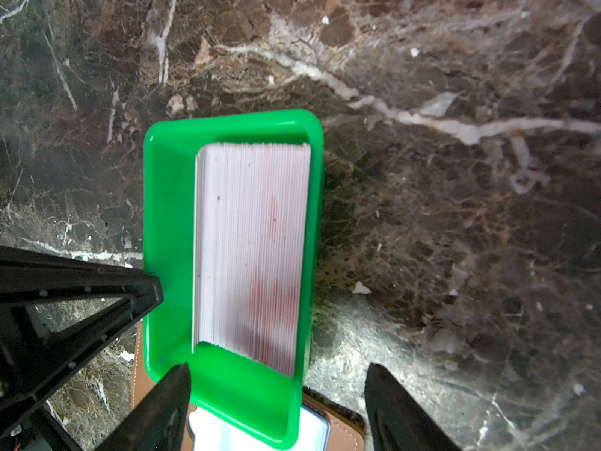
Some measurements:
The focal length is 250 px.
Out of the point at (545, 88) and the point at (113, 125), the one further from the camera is the point at (113, 125).
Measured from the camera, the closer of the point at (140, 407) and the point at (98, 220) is the point at (140, 407).
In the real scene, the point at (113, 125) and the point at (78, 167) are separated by 2.4 inches, point to point.
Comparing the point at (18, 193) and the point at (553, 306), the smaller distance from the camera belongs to the point at (553, 306).
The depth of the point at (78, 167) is 8.4 inches.
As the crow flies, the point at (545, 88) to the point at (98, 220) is 11.4 inches.
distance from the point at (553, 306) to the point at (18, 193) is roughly 17.8 inches
